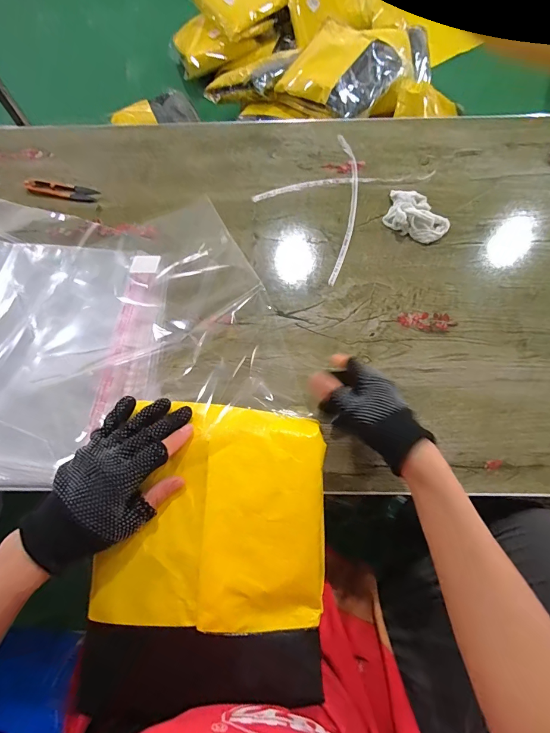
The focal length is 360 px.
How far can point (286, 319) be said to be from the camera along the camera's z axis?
48.5 centimetres

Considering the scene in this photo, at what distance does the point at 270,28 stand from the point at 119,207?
46.55 inches

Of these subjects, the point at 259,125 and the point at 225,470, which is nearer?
the point at 225,470

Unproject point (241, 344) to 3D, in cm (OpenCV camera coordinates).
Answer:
(-4.4, -2.8, 47.1)

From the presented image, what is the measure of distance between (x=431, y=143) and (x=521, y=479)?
526 millimetres

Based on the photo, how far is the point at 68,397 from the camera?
1.466ft

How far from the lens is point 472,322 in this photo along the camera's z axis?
47.3 cm

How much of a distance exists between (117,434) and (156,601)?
0.497ft

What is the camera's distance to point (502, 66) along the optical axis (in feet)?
4.422

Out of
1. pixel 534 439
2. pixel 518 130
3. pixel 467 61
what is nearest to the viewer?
pixel 534 439

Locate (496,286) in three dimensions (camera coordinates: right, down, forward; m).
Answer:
(0.301, -0.109, 0.492)

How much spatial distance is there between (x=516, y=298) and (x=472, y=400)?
0.532ft

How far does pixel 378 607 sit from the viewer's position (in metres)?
0.419

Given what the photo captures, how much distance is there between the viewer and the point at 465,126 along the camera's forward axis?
0.597 meters

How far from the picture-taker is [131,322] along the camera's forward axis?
1.607 ft

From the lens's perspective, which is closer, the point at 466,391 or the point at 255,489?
the point at 255,489

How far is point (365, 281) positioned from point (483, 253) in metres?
0.175

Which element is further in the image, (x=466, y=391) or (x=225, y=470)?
(x=466, y=391)

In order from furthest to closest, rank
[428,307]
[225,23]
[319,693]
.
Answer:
[225,23] > [428,307] > [319,693]

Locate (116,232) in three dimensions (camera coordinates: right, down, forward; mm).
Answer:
(-235, -199, 538)

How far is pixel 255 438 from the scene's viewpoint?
35.3 cm

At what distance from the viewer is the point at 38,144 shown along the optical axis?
2.039 feet

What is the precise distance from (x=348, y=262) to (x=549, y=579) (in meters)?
0.423
